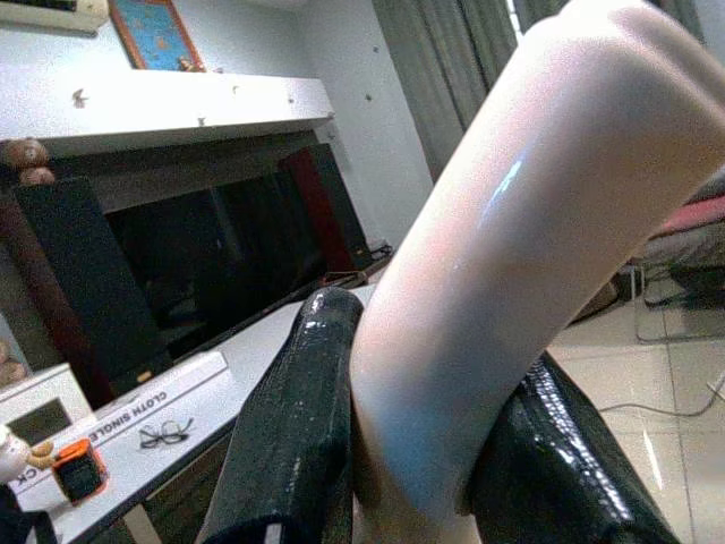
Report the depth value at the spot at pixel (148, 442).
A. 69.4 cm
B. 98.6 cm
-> B
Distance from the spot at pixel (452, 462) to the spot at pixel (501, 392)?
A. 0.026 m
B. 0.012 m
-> B
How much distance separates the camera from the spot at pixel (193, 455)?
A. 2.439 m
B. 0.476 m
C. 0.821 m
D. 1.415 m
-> C
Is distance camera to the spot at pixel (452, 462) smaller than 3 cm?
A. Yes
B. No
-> B
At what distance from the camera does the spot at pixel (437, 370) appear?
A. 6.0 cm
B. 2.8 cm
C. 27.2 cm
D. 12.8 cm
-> A
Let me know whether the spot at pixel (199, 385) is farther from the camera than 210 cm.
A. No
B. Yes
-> A
